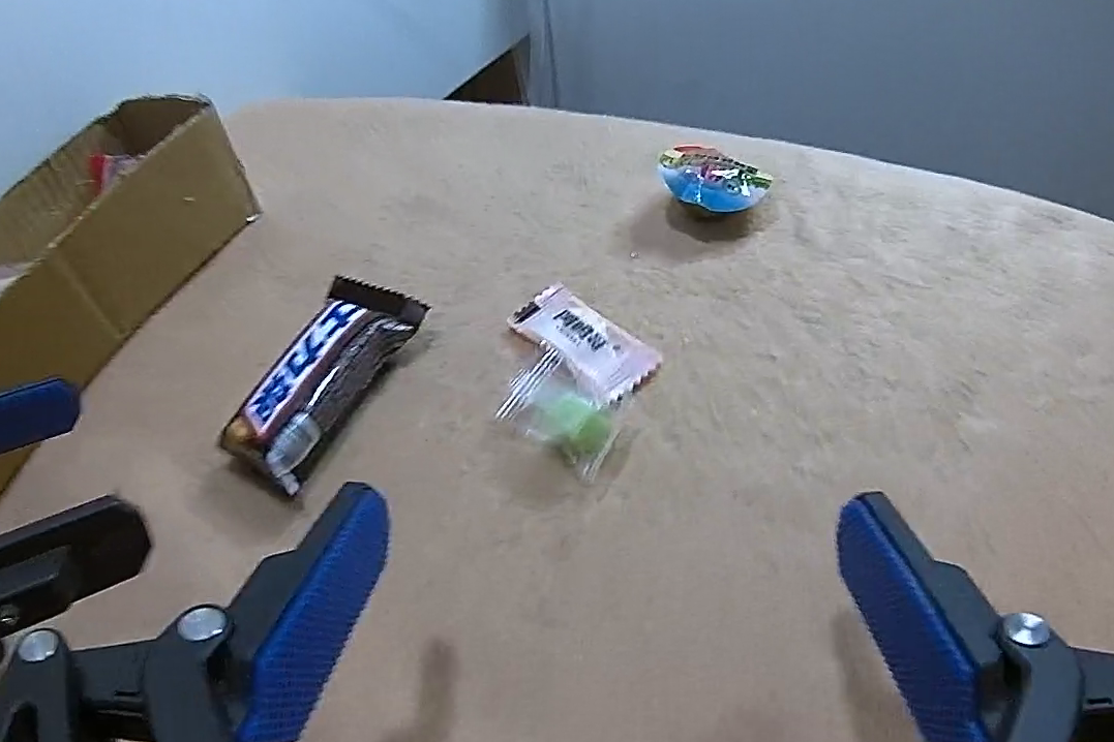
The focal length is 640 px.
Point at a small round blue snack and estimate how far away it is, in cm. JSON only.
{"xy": [715, 183], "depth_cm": 21.9}
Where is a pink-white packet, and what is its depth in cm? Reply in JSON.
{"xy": [589, 333], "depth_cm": 19.6}
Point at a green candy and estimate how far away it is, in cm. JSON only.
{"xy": [568, 431], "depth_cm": 17.1}
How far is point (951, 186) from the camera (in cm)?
23.1
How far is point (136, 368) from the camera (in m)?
0.218
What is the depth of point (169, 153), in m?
0.227
